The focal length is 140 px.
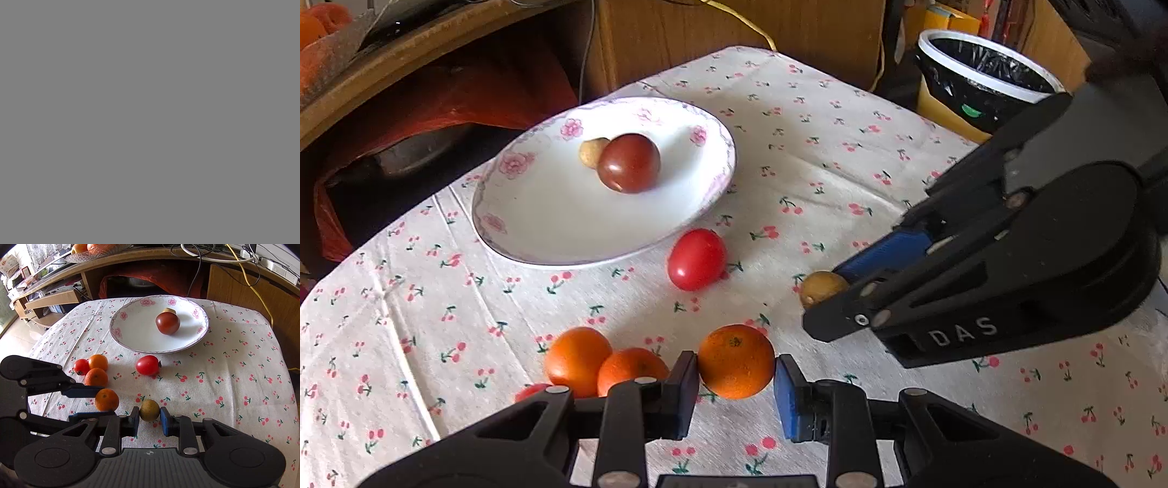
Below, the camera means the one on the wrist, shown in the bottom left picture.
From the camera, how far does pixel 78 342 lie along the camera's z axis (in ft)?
0.866

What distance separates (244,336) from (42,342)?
1.610 feet

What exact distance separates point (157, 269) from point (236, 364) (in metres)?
0.364

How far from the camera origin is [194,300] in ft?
0.925

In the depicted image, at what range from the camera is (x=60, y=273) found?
0.315 m

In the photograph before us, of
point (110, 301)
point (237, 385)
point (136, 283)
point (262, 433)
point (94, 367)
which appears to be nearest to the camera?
point (262, 433)

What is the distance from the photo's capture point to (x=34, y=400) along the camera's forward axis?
0.197 metres

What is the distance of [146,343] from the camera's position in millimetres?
230

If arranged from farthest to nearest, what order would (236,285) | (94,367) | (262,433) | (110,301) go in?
1. (110,301)
2. (236,285)
3. (94,367)
4. (262,433)

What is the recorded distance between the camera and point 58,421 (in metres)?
0.094

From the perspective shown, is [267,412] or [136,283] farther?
[136,283]

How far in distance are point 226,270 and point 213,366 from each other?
234 mm

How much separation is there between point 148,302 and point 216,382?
0.219 m

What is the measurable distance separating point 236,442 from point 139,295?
46.8 centimetres

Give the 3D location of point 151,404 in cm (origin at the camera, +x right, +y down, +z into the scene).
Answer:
(0.0, 2.8, 13.8)

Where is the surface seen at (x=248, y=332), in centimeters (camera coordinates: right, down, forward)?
(20.2, -9.1, 22.5)

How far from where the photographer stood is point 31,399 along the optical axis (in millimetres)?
197

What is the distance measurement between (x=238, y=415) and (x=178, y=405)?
83 mm

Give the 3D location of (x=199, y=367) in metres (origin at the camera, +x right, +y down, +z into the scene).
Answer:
(0.074, -0.013, 0.199)

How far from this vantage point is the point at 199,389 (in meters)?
0.181

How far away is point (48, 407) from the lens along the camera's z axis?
0.616 ft

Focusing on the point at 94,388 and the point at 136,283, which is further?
the point at 136,283

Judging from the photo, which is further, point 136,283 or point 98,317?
point 136,283
